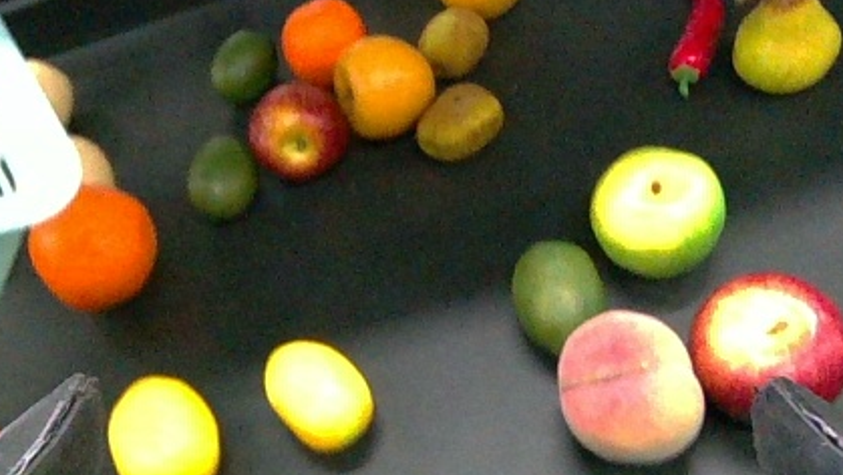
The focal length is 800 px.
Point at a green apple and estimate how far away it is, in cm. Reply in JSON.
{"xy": [654, 210], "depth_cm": 49.2}
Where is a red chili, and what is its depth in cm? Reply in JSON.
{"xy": [693, 27], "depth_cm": 64.9}
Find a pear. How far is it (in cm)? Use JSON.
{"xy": [783, 39], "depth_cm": 57.3}
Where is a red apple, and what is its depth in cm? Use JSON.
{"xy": [771, 339], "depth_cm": 41.7}
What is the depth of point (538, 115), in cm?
65.5
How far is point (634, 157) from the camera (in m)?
0.519
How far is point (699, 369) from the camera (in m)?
0.435
